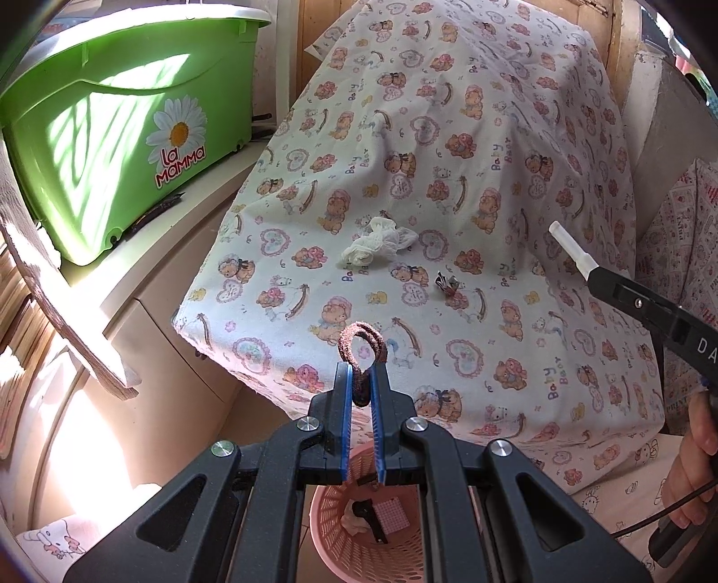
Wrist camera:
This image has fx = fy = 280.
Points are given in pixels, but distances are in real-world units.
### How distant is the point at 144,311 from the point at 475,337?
0.355 m

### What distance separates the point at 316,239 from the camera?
0.284 m

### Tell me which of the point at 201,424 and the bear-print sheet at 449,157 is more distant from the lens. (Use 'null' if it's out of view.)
The point at 201,424

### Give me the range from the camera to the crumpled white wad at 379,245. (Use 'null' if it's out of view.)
0.257 m

